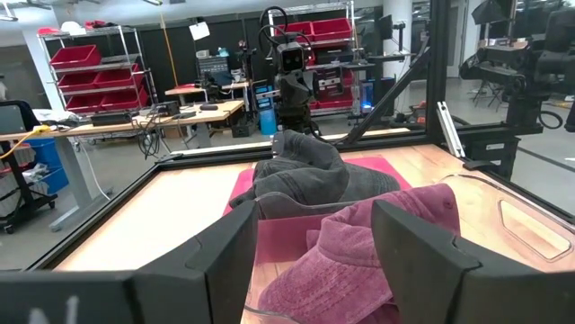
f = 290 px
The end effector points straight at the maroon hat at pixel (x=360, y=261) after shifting 4.2 cm right and 8.5 cm down.
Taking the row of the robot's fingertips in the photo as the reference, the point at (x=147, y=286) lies below it.
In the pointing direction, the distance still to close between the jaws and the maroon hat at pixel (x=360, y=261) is 8.2 cm.
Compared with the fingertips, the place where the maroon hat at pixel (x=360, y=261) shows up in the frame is lower.
